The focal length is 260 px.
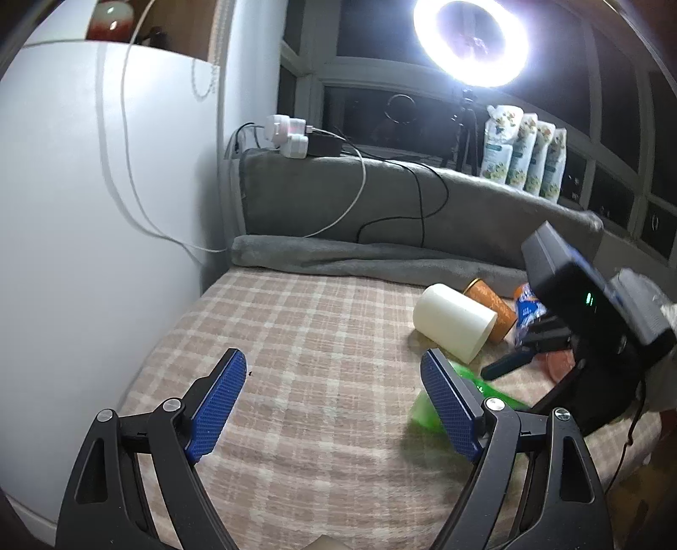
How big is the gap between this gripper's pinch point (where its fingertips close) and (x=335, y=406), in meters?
0.132

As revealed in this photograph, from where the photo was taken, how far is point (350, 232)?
461 mm

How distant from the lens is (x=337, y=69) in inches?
33.33

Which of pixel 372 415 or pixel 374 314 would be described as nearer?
pixel 372 415

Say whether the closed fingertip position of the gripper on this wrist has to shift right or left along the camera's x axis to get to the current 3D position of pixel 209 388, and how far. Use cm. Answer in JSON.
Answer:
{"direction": "left", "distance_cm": 4.4}

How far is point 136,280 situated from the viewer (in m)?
0.273

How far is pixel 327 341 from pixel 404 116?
3.579 ft

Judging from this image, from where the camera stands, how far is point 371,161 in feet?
1.322

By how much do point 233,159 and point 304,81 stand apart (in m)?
0.766

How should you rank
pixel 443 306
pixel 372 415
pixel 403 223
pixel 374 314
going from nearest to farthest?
pixel 372 415, pixel 443 306, pixel 374 314, pixel 403 223

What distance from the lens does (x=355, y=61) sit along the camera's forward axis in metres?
0.820

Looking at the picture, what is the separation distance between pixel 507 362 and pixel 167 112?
0.506 m

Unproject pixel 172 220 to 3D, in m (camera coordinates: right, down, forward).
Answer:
(-0.248, -0.094, 0.337)

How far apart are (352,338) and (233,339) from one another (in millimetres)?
147

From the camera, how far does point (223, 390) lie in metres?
0.087

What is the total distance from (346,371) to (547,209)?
1.592 ft

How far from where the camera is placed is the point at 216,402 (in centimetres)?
8.1

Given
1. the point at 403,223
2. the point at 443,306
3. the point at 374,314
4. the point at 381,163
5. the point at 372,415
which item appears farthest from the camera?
the point at 403,223

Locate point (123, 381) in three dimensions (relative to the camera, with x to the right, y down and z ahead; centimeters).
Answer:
(-27.8, 13.1, 24.1)

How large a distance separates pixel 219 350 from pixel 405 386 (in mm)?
216

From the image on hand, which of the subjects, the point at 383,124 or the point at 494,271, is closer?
the point at 494,271

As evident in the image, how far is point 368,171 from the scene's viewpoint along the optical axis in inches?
15.92

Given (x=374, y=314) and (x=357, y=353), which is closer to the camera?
(x=357, y=353)

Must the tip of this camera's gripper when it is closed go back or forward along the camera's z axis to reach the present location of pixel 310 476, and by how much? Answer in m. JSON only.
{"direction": "forward", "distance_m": 0.037}

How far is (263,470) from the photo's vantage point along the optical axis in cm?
16.6

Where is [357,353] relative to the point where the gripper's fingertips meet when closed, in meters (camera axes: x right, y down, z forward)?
(0.028, 0.049, 0.168)

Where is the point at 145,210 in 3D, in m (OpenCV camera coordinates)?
(-0.252, -0.096, 0.273)
